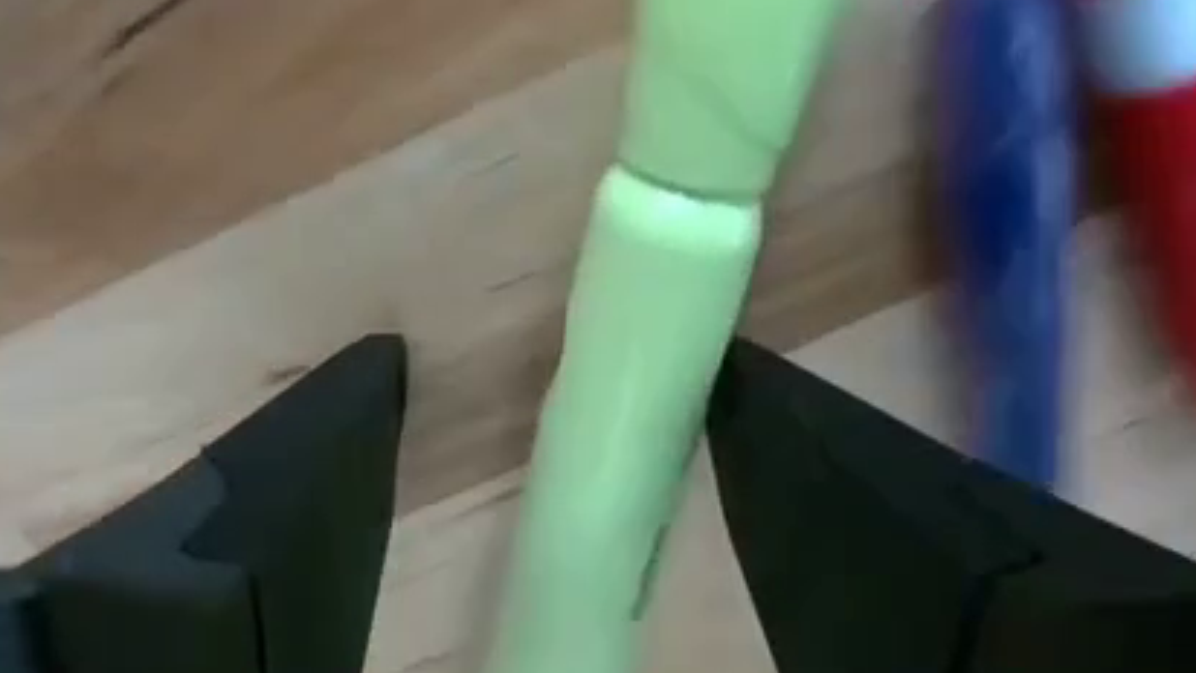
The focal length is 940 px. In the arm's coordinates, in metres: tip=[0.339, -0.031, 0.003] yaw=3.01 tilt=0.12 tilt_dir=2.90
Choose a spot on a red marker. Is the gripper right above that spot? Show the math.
Red marker: pixel (1171, 73)
Spot straight below the gripper: (566, 387)
Error right in the picture ~ 0.052 m
Error up in the picture ~ 0.039 m
Picture right, in the arm's axes = (cos(yaw), sin(yaw)) = (cos(3.01), sin(3.01)) = (-0.991, 0.131)
Picture up, in the arm's axes = (-sin(yaw), cos(yaw)) = (-0.131, -0.991)
Move = error right * picture right + error up * picture up = 0.052 * (-0.991, 0.131) + 0.039 * (-0.131, -0.991) = (-0.057, -0.032) m
New position = tip + move = (0.339, -0.031) + (-0.057, -0.032) = (0.282, -0.063) m
Length of the move = sqrt((-0.057)**2 + (-0.032)**2) = 0.065 m
Lined up (within 0.02 m)? 0.065 >= 0.02, so no
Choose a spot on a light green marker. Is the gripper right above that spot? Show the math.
Light green marker: pixel (663, 277)
Spot straight below the gripper: (566, 387)
Error right in the picture ~ 0.006 m
Error up in the picture ~ 0.020 m
Picture right, in the arm's axes = (cos(yaw), sin(yaw)) = (cos(3.01), sin(3.01)) = (-0.991, 0.131)
Picture up, in the arm's axes = (-sin(yaw), cos(yaw)) = (-0.131, -0.991)
Move = error right * picture right + error up * picture up = 0.006 * (-0.991, 0.131) + 0.020 * (-0.131, -0.991) = (-0.009, -0.019) m
New position = tip + move = (0.339, -0.031) + (-0.009, -0.019) = (0.330, -0.050) m
Length of the move = sqrt((-0.009)**2 + (-0.019)**2) = 0.021 m
Lined up (within 0.02 m)? 0.021 >= 0.02, so no
